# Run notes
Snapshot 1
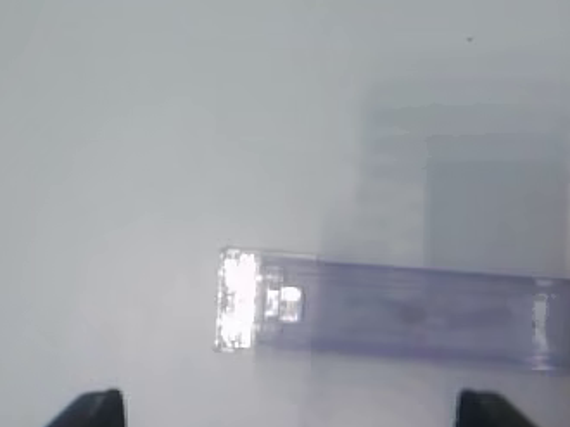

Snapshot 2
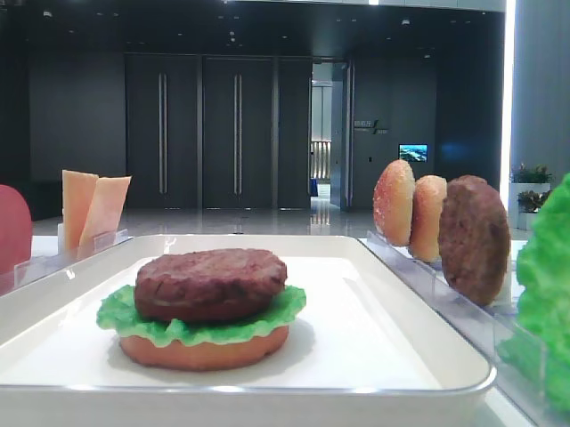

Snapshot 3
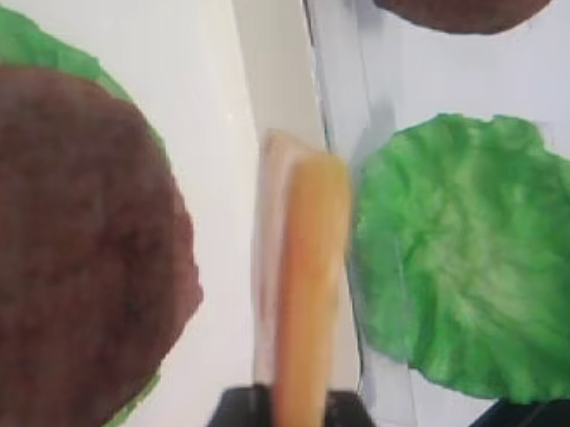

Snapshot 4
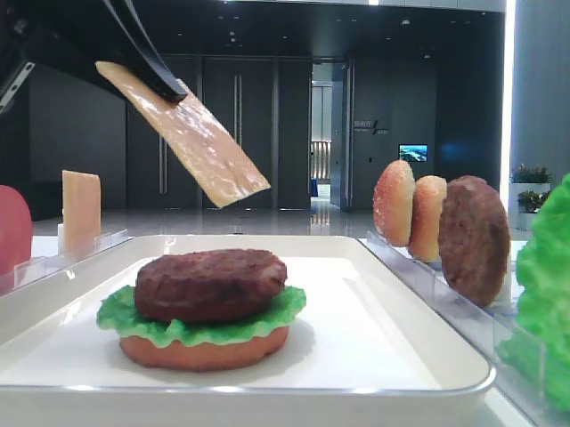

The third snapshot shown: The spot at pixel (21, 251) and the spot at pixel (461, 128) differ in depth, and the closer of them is the spot at pixel (21, 251).
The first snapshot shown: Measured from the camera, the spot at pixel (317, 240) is 0.318 m away.
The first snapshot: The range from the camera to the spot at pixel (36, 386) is 0.323 m.
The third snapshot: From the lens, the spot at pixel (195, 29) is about 0.275 m away.
